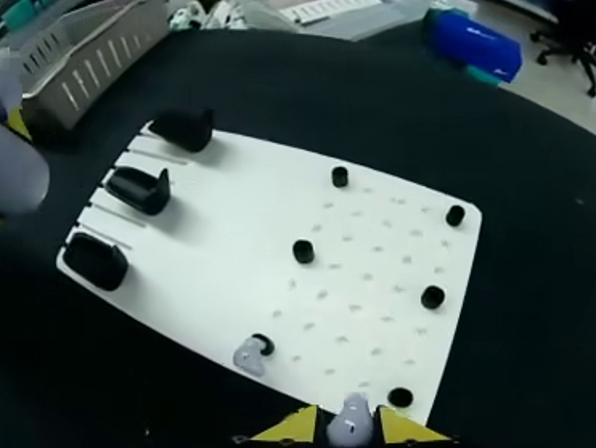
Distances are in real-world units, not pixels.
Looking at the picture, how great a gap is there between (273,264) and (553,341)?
191 millimetres

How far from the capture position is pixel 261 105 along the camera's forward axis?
0.981 feet

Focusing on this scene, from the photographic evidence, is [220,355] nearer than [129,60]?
Yes

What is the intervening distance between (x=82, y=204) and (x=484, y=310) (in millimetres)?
339

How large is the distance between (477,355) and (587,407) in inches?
3.80

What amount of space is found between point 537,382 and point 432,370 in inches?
2.97

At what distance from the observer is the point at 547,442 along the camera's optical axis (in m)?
0.13

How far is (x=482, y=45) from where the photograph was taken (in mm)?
941

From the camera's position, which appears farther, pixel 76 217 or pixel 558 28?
pixel 558 28

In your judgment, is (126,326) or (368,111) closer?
(126,326)

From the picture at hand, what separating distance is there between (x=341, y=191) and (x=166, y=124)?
150 millimetres

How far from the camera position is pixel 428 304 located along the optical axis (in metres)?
0.18

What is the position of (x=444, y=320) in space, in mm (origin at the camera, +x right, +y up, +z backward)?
(84, -55, -177)

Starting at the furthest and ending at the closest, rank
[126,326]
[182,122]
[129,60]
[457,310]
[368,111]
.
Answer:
1. [129,60]
2. [368,111]
3. [182,122]
4. [126,326]
5. [457,310]

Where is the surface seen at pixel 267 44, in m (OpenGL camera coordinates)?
(-0.043, 0.215, -0.363)

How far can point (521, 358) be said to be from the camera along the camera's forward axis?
16.4 cm

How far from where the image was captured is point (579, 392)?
0.14m

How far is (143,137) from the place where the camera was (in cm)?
28.8

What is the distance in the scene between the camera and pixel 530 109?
0.908 ft

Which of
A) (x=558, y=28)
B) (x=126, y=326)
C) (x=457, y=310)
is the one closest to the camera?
(x=457, y=310)

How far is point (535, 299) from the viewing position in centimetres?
18.1

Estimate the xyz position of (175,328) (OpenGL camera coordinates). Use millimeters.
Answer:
(-78, -62, -195)

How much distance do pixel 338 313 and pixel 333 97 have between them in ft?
0.66
